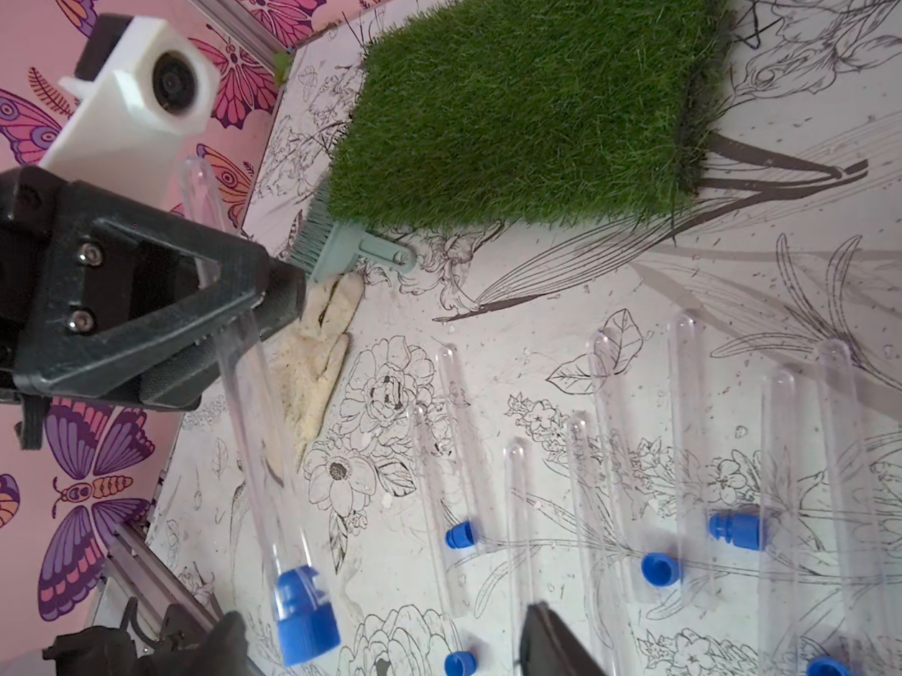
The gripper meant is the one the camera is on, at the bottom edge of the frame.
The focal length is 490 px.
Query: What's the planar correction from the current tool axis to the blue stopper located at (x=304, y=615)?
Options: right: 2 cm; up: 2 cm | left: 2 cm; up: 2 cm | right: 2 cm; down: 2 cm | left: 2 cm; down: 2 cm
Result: left: 2 cm; down: 2 cm
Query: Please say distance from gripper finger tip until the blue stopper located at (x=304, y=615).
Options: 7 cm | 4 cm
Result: 4 cm
